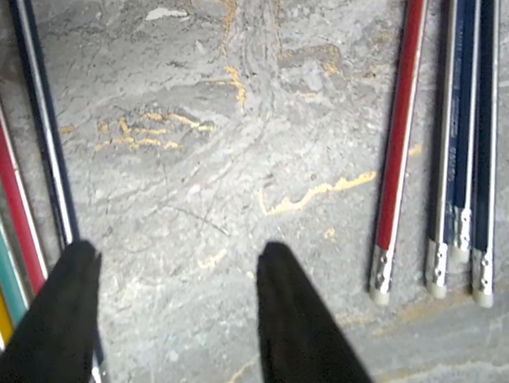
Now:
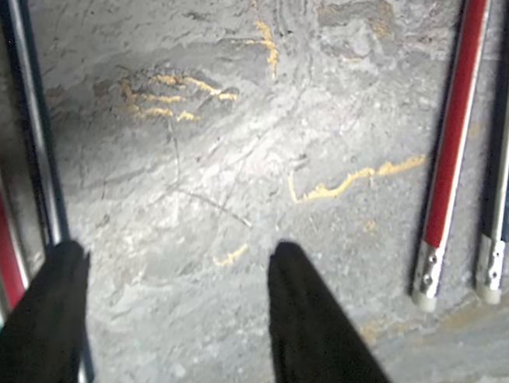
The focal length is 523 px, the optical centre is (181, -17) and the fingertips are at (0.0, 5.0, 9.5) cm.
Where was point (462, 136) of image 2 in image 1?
[404, 155]
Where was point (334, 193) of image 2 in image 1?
[298, 206]
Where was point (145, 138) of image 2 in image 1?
[139, 164]
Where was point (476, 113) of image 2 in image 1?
[417, 135]
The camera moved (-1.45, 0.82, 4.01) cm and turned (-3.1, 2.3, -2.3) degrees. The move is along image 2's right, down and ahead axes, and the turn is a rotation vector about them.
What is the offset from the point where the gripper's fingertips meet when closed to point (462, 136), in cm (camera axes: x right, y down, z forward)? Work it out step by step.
Match in image 1: (404, 155)
Lens distortion: small
With the camera's turn undone = (404, 155) rotated by (3.1, -2.3, 2.3) degrees = (370, 130)
Disparity in x = 370 − 462 = -92 px
Pixels from centre = 370 − 181 = 189 px
Depth = (focal length × move right − pixels from centre × move ahead) / disparity = (523 × (-1.45) − 189 × 4.01) / (-92) = (-758.35 − 757.89) / (-92) = -1516.24 / (-92) = 16.5 cm
Right of the camera ≈ 8.9 cm
Down from the camera ≈ 4.6 cm
From the fingertips = (right, down, depth) − fingertips = (8.9, 4.6, 16.5) − (0.0, 5.0, 9.5) = (8.9, -0.4, 7.0) cm
Between the fingers? no
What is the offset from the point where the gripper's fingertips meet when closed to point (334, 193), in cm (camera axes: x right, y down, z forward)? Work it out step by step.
Match in image 1: (298, 206)
Lens distortion: small
With the camera's turn undone = (298, 206) rotated by (3.1, -2.3, 2.3) degrees = (266, 176)
Disparity in x = 266 − 334 = -68 px
Pixels from centre = 266 − 181 = 85 px
Depth = (focal length × move right − pixels from centre × move ahead) / disparity = (523 × (-1.45) − 85 × 4.01) / (-68) = (-758.35 − 340.85) / (-68) = -1099.2 / (-68) = 16.2 cm
Right of the camera ≈ 4.7 cm
Down from the camera ≈ 6.1 cm
From the fingertips = (right, down, depth) − fingertips = (4.7, 6.1, 16.2) − (0.0, 5.0, 9.5) = (4.7, 1.1, 6.7) cm
Between the fingers? no
